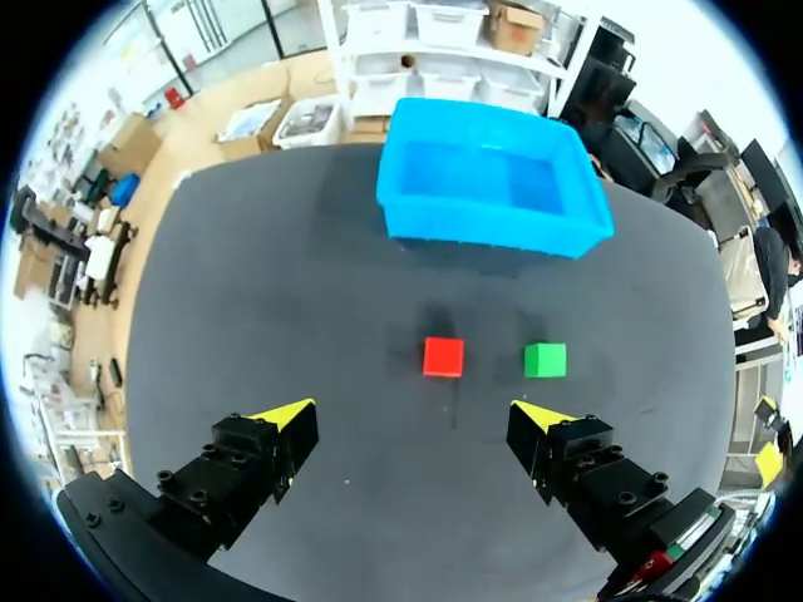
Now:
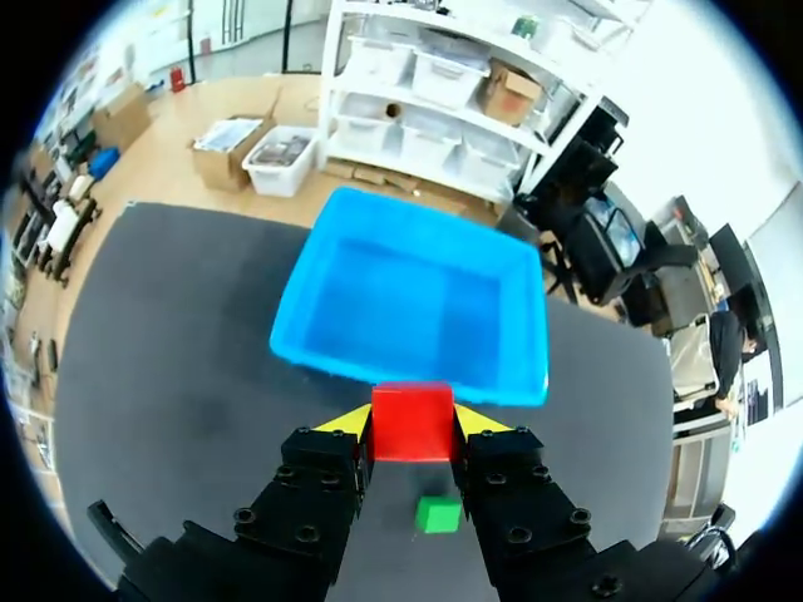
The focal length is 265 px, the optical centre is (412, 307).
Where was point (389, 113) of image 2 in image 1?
[405, 64]
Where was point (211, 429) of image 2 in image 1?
[312, 315]
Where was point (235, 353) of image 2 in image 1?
[332, 240]
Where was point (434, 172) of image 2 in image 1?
hidden
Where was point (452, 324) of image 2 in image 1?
[520, 193]
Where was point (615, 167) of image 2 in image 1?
[634, 83]
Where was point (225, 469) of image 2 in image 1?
[328, 352]
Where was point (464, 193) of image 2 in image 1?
hidden
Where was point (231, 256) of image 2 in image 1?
[311, 173]
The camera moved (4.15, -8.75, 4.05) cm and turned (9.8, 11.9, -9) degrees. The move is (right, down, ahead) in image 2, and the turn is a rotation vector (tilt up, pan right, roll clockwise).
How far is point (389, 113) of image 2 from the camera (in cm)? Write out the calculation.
In image 1: (405, 64)
Lens distortion: too large to triangulate
Depth by eye ≈ 95.0 cm
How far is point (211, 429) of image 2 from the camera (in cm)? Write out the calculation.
In image 1: (312, 315)
Lens distortion: too large to triangulate
Depth by eye ≈ 17.6 cm
